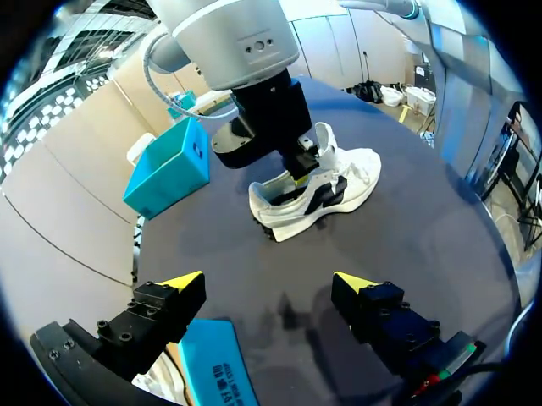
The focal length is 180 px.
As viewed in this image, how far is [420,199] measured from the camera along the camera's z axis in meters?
0.282

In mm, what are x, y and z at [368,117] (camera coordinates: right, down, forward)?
(330, -300, 474)

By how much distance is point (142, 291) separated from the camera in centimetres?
6.3

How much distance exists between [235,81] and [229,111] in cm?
89.8

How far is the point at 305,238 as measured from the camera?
33.6cm

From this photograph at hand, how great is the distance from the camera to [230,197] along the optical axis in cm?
46.8

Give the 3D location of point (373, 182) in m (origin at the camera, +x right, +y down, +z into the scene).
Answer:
(0.202, -0.049, 0.306)

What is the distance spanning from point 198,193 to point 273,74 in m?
0.474

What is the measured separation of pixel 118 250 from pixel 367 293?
85.10 inches

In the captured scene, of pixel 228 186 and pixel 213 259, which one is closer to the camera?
pixel 213 259

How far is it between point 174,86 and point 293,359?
9.193ft

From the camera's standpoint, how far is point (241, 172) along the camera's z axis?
0.510 meters

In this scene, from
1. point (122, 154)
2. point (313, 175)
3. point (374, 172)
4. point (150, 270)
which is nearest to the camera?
point (313, 175)

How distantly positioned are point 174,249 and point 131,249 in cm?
182.0

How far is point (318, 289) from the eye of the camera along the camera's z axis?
10.78 inches

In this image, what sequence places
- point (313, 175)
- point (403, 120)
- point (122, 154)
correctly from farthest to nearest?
point (122, 154), point (403, 120), point (313, 175)

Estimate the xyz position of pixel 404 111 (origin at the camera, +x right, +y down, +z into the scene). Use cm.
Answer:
(170.0, -121.2, 153.0)

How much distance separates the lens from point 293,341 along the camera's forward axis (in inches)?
9.25

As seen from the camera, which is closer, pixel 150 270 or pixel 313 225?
pixel 313 225

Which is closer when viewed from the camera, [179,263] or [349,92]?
[179,263]

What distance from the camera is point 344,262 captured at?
0.930 feet

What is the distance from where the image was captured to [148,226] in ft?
1.792

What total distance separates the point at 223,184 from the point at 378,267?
44.3 cm
